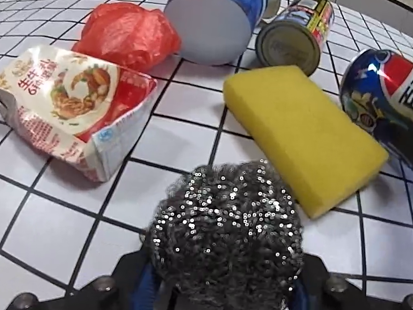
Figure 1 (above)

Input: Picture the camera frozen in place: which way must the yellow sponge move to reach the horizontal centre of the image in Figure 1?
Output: left
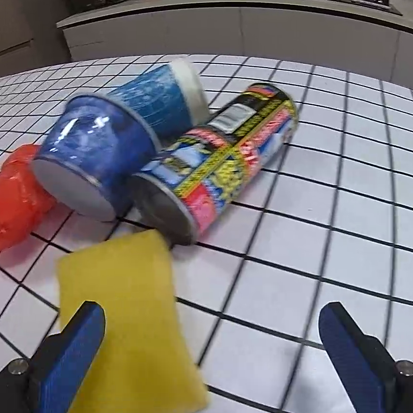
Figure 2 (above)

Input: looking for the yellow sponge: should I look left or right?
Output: left
